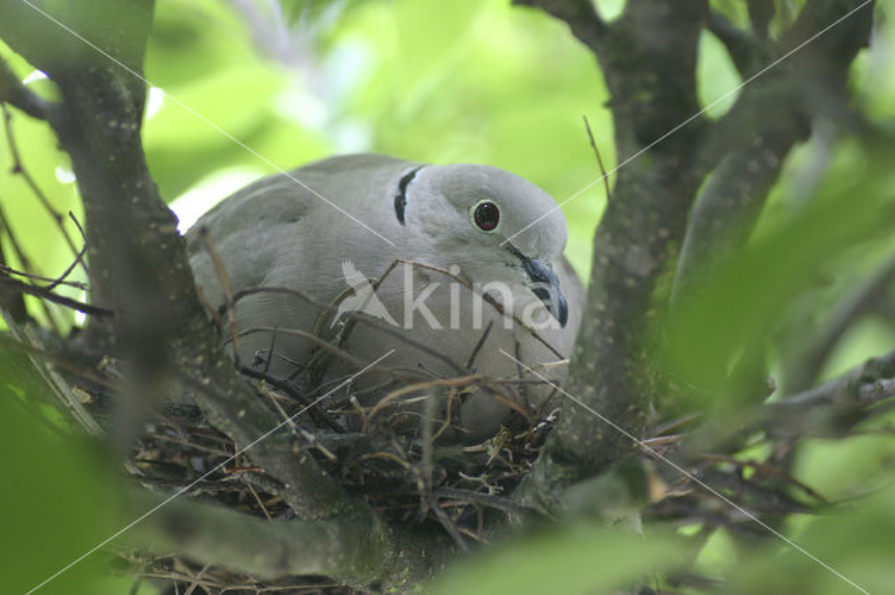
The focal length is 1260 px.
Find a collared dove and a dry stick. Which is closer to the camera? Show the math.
Collared dove: at (413, 298), depth ≈ 53.9 cm
Dry stick: at (358, 317), depth ≈ 48.4 cm
Compare the depths: 48.4 < 53.9
Answer: dry stick
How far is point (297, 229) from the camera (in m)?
0.558
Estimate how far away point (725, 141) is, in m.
0.338
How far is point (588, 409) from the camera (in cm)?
38.8
